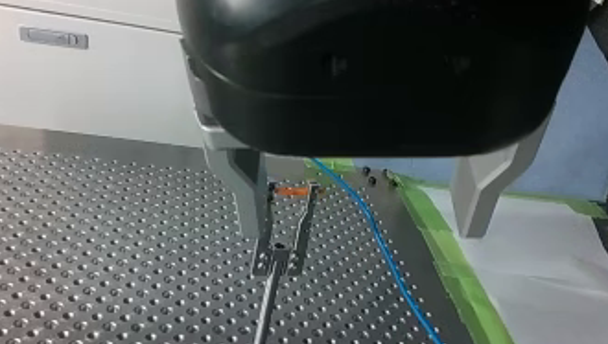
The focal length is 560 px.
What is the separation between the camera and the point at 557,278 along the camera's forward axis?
0.631 meters

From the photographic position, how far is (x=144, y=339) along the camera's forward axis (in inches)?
16.15

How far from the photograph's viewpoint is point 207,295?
0.468 meters

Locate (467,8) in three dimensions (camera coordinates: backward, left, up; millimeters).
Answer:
(-76, -22, 22)

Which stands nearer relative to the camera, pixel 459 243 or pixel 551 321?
pixel 551 321

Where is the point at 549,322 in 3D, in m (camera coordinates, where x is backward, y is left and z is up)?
(-0.540, -0.242, -0.149)

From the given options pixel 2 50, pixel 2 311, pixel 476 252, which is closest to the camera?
pixel 2 311

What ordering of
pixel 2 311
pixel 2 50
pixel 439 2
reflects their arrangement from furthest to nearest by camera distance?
pixel 2 50 → pixel 2 311 → pixel 439 2

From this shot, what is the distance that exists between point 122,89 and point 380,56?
112.3cm

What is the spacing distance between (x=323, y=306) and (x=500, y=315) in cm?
17.9

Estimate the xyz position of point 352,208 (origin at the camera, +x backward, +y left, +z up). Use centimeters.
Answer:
(-66.0, -5.8, -4.4)

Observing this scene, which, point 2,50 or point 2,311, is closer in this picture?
point 2,311

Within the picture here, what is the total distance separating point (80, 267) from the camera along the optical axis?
1.550ft

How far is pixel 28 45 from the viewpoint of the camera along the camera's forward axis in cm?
107.0

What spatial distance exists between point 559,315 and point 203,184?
0.405m

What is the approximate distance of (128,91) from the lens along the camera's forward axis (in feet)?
3.722

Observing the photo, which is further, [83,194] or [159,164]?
[159,164]

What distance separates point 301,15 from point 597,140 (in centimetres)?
104.1

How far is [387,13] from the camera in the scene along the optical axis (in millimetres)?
76

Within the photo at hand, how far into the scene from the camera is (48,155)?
0.631 meters

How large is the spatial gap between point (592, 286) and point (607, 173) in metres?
0.361

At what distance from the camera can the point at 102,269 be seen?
472 mm

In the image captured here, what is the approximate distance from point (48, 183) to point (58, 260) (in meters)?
0.134
